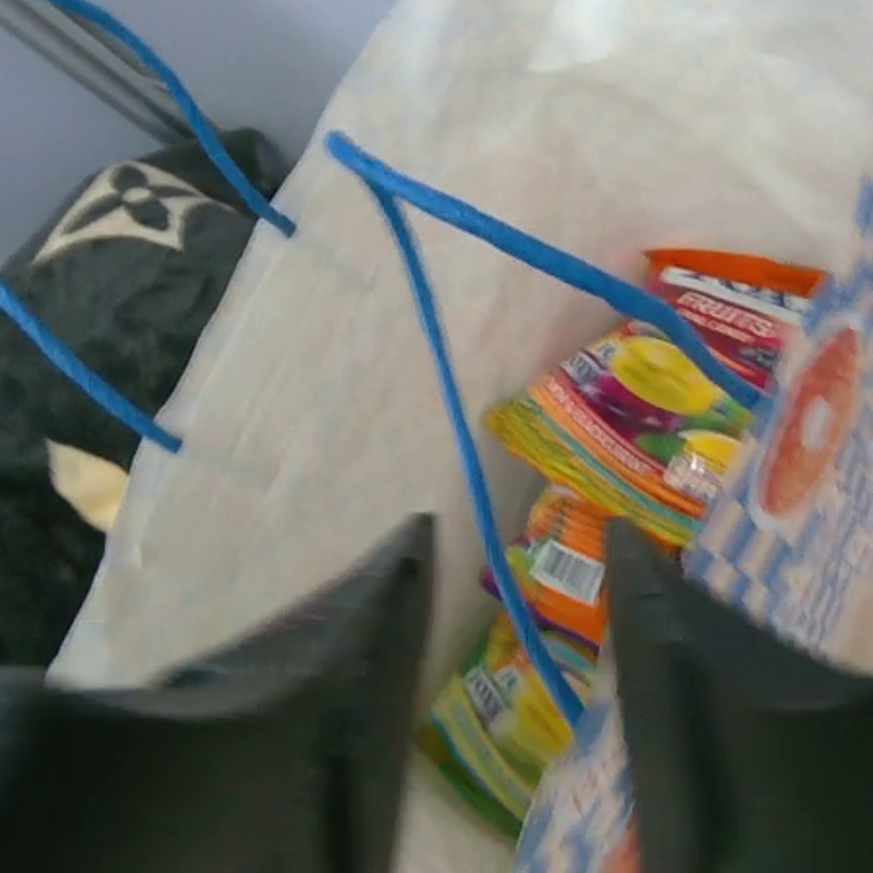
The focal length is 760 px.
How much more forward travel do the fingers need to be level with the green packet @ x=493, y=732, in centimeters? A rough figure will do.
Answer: around 3 centimetres
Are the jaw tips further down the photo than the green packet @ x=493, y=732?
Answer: no
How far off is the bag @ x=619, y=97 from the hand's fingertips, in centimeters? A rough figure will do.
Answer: around 20 centimetres
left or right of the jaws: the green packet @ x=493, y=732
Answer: left
